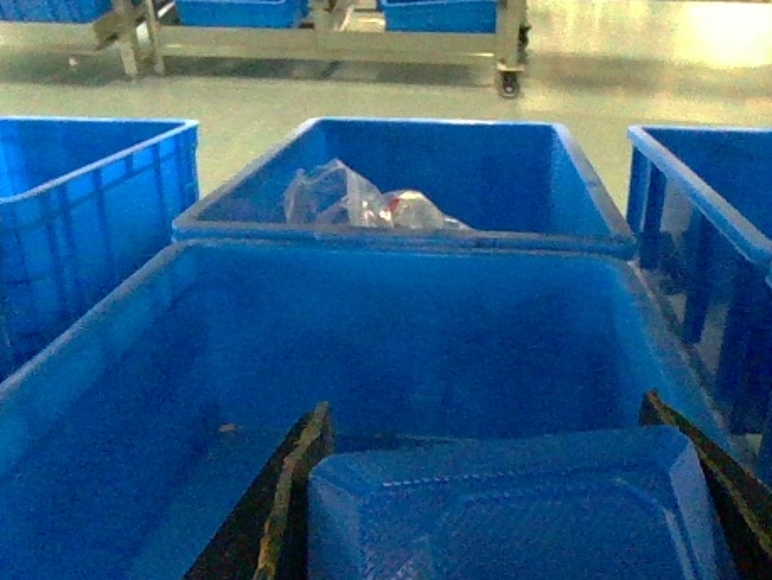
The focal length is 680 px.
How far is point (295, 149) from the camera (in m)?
0.808
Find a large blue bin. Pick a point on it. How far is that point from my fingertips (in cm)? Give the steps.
Where the fingertips would meet: pixel (484, 437), depth ≈ 10.0 cm
Large blue bin: pixel (535, 172), depth ≈ 91.0 cm
Ahead = object depth - fingertip depth = 91.0 - 10.0 = 81.0 cm
Right of the fingertips ≈ 13.8 cm
Down from the fingertips ≈ -17.1 cm
Total distance = √(ahead² + right² + down²) = √(81.0² + 13.8² + (-17.1)²) = 83.9 cm
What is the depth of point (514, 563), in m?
0.067
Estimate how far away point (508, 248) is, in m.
0.481
